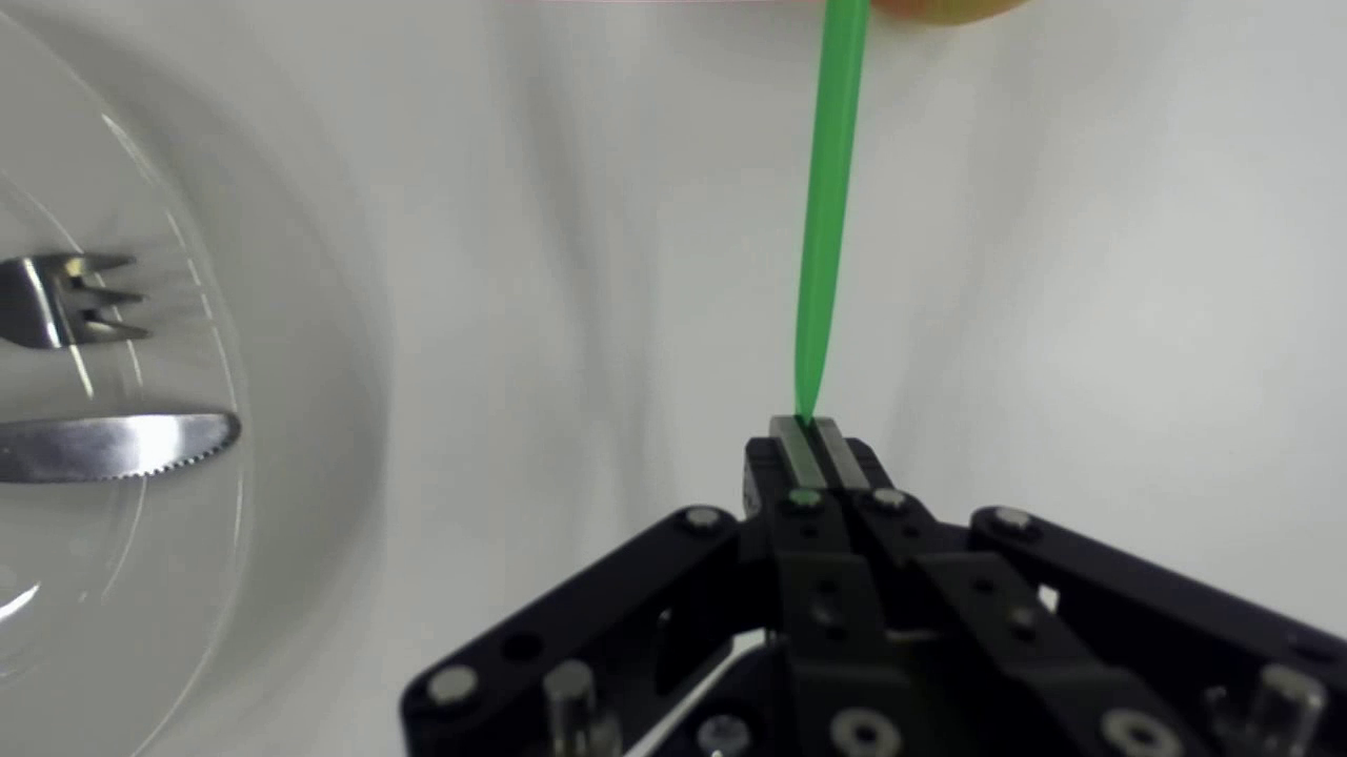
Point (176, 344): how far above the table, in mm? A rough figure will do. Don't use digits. Nineteen millimetres.
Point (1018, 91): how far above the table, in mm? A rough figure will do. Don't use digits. Zero millimetres.
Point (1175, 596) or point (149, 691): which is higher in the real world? Point (1175, 596).
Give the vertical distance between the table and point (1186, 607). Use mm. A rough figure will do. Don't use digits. One hundred twenty-four millimetres.
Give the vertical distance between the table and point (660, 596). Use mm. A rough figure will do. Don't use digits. One hundred sixteen millimetres.
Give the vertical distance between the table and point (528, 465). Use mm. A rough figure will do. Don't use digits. Zero millimetres.
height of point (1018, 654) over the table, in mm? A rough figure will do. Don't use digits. One hundred thirty-six millimetres.
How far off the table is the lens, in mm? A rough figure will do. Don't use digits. Two hundred eleven millimetres.
